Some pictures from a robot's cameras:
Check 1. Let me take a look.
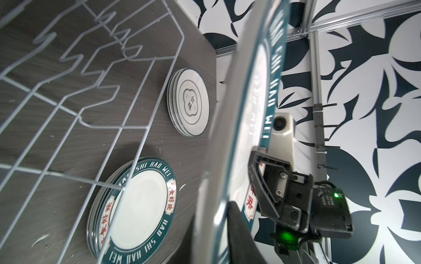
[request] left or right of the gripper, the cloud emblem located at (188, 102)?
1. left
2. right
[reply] 1
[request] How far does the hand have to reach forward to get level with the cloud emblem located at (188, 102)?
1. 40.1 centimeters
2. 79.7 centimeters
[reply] 1
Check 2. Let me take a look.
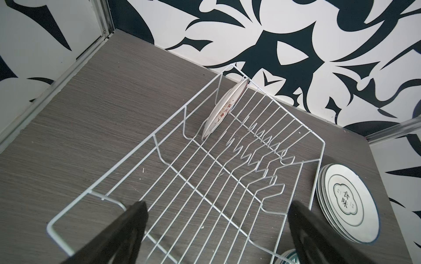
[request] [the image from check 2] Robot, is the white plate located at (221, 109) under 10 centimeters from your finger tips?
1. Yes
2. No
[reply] 2
